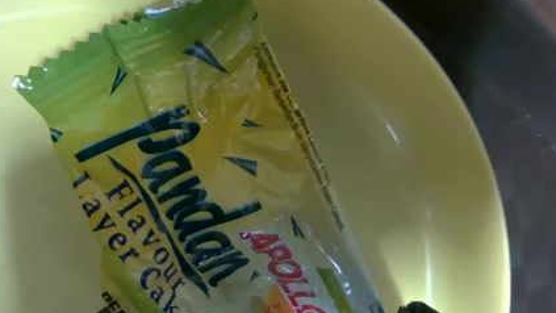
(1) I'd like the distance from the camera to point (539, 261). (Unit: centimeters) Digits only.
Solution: 14.9
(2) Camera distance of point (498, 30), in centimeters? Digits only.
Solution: 12.4
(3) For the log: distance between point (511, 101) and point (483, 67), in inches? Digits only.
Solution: 0.6
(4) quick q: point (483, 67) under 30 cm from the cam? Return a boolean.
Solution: true
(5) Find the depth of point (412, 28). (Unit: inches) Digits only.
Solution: 4.6
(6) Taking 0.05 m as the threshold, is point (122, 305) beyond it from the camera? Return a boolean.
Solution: true
